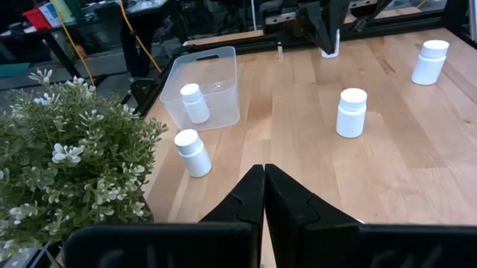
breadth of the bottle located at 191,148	36 mm
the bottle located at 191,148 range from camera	349 mm
